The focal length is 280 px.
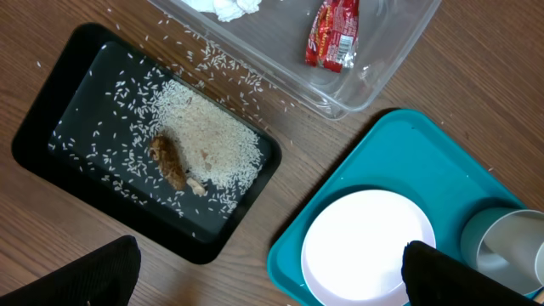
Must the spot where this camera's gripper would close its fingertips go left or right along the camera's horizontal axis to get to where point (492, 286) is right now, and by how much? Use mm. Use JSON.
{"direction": "right", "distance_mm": 52}

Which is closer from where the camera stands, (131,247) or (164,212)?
(131,247)

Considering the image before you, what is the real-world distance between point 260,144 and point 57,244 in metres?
0.307

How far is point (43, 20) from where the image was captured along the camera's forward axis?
1.077ft

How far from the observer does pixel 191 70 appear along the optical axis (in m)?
0.347

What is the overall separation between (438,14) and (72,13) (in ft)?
1.496

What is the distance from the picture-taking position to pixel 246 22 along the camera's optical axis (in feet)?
1.123

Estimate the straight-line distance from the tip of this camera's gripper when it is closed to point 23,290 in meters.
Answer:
0.064

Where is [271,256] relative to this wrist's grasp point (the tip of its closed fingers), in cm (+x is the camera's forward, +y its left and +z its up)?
(28.3, 0.1, -10.7)

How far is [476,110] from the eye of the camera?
376 millimetres

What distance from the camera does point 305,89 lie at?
1.176ft

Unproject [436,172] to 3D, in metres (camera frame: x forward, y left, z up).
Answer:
(0.385, -0.229, -0.027)

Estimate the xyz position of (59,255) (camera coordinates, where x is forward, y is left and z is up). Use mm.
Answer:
(373, 291, -139)

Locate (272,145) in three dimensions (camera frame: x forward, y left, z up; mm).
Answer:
(364, 1, 11)

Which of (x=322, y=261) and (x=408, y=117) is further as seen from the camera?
(x=322, y=261)

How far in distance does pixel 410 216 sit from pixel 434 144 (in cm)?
10.6

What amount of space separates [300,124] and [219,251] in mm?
201

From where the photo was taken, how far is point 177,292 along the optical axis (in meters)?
0.390

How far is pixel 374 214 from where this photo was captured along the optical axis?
1.260 ft

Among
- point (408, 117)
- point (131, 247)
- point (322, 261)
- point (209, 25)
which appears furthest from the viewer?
point (322, 261)

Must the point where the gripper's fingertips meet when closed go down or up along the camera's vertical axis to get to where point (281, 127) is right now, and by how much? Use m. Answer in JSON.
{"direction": "up", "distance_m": 0.069}

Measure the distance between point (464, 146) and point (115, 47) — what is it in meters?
0.479

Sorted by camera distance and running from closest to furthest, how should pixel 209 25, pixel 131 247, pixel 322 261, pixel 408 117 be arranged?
1. pixel 131 247
2. pixel 209 25
3. pixel 408 117
4. pixel 322 261

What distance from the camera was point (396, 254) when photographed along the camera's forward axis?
396 mm

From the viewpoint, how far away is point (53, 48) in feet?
1.094

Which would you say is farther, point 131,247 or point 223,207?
point 223,207

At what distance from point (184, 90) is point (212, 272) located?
25.2 cm
